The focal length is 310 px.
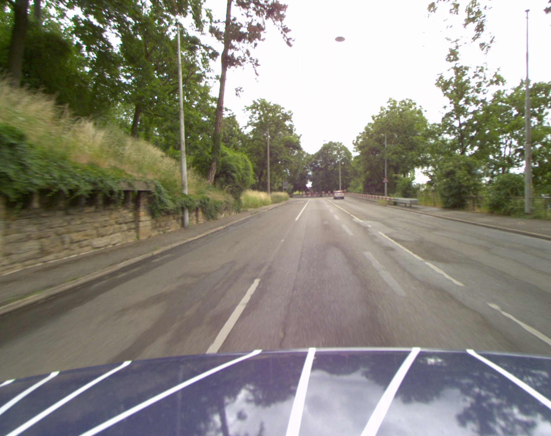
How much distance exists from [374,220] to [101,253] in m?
12.6

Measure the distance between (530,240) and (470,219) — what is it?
18.9 ft

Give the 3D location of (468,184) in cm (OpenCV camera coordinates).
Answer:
(1189, -202, 1742)

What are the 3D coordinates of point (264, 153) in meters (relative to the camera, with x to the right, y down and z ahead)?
(-1.51, -11.22, 53.27)

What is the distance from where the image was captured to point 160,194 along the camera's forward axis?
11.3 m

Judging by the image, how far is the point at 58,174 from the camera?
7.28 meters

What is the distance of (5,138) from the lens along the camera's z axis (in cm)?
609

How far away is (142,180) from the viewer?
36.5ft

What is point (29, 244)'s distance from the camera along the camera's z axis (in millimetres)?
7026

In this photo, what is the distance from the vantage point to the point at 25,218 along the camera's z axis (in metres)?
6.95

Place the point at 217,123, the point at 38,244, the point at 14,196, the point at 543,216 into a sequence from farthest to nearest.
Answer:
the point at 217,123 > the point at 543,216 > the point at 38,244 > the point at 14,196

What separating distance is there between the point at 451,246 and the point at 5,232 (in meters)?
10.2

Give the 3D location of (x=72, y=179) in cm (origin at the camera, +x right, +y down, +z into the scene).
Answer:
(-450, -90, 754)

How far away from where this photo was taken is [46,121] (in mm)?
7505

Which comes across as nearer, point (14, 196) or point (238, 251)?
point (14, 196)

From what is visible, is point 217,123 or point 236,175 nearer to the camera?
point 217,123

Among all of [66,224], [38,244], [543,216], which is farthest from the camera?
[543,216]

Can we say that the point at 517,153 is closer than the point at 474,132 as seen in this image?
No

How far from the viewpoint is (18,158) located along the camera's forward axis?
20.6 feet

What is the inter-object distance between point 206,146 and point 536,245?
693 inches

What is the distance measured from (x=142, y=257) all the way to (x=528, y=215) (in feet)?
47.8

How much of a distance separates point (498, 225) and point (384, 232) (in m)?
4.92

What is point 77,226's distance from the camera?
8.31 meters
